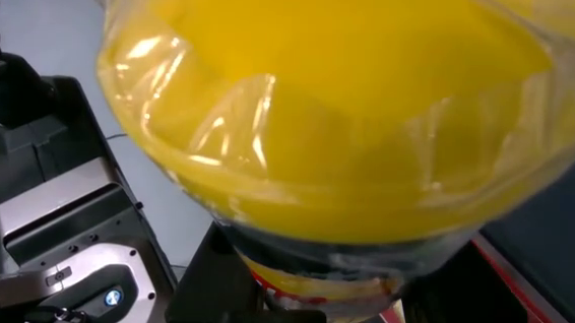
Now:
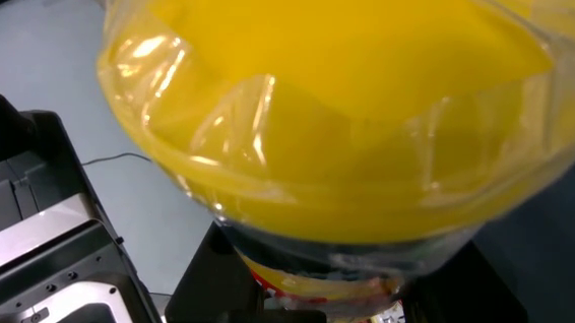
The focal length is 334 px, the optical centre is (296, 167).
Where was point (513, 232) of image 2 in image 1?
[563, 192]
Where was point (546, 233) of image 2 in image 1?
out of view
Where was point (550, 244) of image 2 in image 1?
out of view
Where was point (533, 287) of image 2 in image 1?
out of view
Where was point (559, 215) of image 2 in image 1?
out of view
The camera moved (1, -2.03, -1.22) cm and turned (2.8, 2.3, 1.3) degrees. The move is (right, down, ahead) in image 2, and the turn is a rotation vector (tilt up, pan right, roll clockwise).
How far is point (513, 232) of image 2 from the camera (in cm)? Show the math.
In image 1: (563, 192)
Lens distortion: small
Without the rotation = (563, 192) rotated by (-2.8, -2.3, -1.3) degrees = (543, 202)
Shift in x = 543 - 513 = 30 px
Pixels from centre = 543 - 296 = 247 px
Depth = (focal length * move right - pixels from centre * move ahead) / shift = (334 * 1 - 247 * (-1.22)) / 30 = (334 - (-301.34)) / 30 = 635.34 / 30 = 21.2 cm
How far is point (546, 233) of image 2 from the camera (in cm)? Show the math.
In image 1: out of view, so can't triangulate
Depth ≈ 20.5 cm
